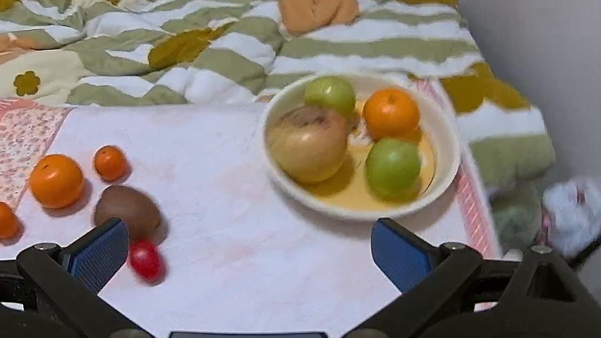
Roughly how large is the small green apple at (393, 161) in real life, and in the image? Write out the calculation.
Physical size ≈ 5.2 cm
Opposite edges: (393, 138), (393, 197)
Size in pixels = 197 - 138 = 59 px
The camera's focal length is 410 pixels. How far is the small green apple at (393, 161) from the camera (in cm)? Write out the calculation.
Distance = focal length * physical size / size in pixels = 410 * 5.2 / 59 = 36.1 cm
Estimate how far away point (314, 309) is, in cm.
29.0
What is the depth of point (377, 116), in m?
0.385
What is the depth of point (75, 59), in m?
0.874
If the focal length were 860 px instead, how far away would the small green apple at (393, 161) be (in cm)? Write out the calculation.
Distance = focal length * physical size / size in pixels = 860 * 5.2 / 59 = 75.8 cm
